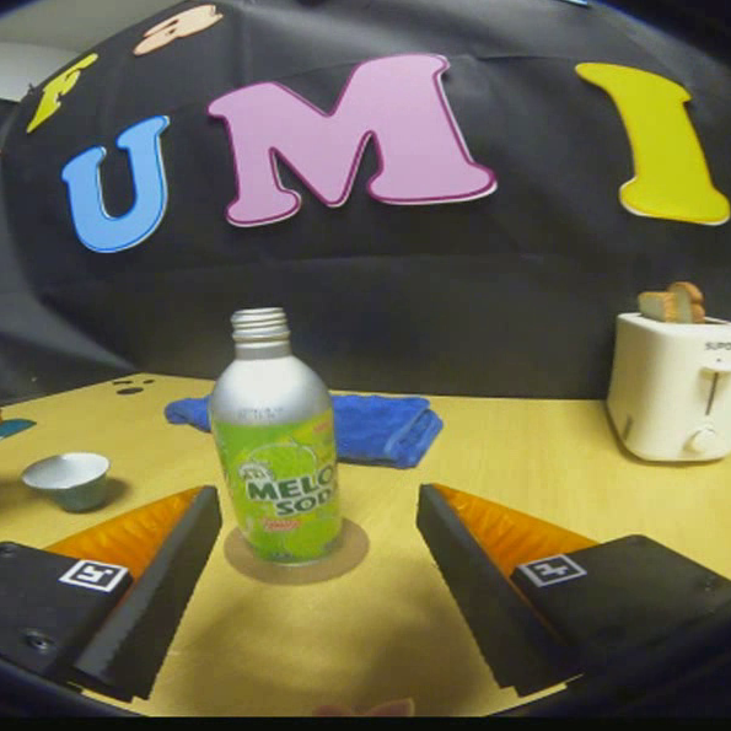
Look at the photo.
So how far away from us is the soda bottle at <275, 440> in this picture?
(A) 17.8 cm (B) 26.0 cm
A
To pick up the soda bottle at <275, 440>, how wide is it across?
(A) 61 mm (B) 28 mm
A
